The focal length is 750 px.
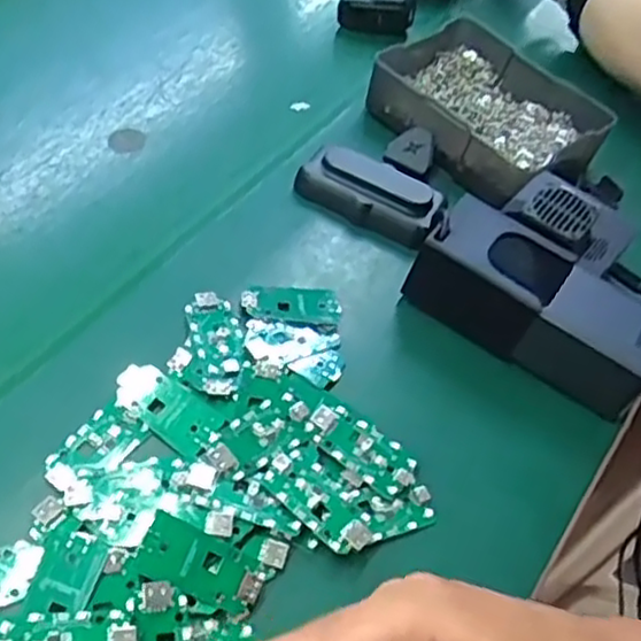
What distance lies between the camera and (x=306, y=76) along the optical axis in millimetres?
666

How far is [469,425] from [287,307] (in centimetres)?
13.4

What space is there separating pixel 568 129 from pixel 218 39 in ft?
1.02

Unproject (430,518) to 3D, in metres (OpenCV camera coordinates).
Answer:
(0.059, 0.110, 0.415)

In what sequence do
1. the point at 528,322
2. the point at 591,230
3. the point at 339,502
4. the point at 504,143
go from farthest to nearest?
the point at 504,143, the point at 591,230, the point at 528,322, the point at 339,502

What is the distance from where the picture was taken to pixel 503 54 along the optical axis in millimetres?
648

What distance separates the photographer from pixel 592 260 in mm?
495

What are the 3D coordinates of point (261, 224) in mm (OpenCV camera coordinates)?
(-44, -67, 542)

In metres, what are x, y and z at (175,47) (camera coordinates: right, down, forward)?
(-0.131, -0.240, 0.673)

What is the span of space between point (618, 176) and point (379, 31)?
10.20 inches

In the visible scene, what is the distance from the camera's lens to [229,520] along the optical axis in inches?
15.01

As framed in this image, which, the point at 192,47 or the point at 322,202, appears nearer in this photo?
the point at 322,202

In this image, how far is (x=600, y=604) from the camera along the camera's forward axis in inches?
40.31

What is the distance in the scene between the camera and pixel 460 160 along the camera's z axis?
0.58 m

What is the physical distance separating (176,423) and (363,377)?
0.391 ft

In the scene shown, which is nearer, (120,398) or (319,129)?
(120,398)

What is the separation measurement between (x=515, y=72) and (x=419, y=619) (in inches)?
19.85

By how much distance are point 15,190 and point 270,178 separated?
0.623 ft

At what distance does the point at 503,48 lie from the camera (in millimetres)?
647

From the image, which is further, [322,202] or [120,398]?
[322,202]

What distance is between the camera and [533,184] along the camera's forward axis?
0.53m

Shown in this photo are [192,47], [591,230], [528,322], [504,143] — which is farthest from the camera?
[192,47]

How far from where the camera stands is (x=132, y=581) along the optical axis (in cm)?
35.2
